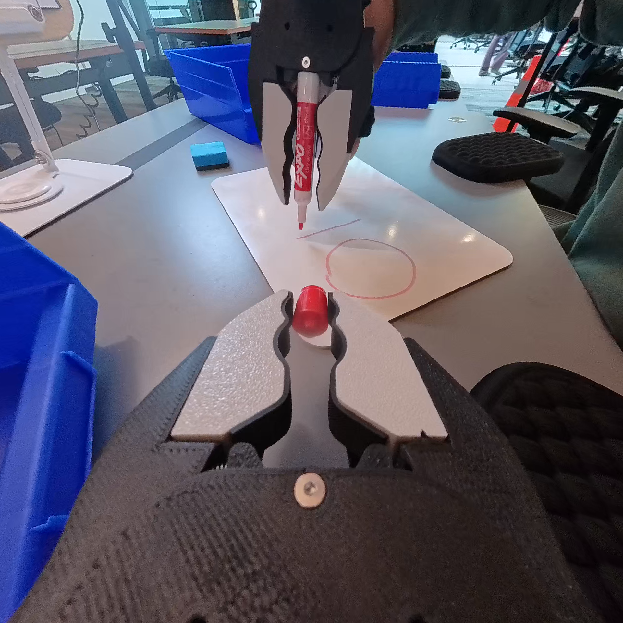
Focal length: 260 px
Along the viewing axis, the surface at <473, 118> lies beyond the blue bin at <215, 87> by 0.109 meters.
The camera is separated from the white whiteboard at <438, 242> by 0.272 meters.
Along the camera's viewing axis, the blue eraser at <209, 155> is 0.387 meters out.
Of the red dry-erase marker at <305, 152> and the red marker cap at <310, 311>, the one with the larger depth is the red dry-erase marker.
The z-distance from the camera to the red circle at <370, 269> is 0.247 meters.
From the camera's viewpoint, the farther of the surface at <621, 198> and the surface at <53, 290> is the surface at <621, 198>.
The red marker cap at <310, 311> and the white whiteboard at <438, 242> sit about 0.211 meters from each other.
